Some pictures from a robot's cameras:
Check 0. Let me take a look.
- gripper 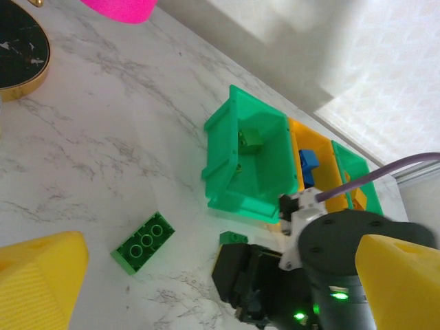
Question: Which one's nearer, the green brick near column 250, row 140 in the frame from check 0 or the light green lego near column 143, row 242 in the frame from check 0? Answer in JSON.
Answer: {"estimate": "light green lego"}

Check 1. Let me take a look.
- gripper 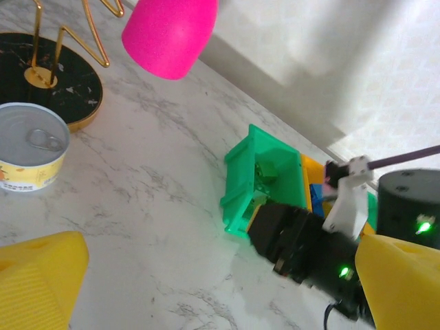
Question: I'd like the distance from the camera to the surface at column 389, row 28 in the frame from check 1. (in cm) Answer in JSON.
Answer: {"estimate_cm": 51.0}

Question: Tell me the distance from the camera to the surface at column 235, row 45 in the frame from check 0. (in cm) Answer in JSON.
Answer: {"estimate_cm": 58.9}

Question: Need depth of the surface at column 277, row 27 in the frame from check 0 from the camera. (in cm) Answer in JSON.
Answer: {"estimate_cm": 54.8}

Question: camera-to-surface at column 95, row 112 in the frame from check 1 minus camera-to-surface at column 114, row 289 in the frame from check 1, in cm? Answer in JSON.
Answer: {"estimate_cm": 6.9}

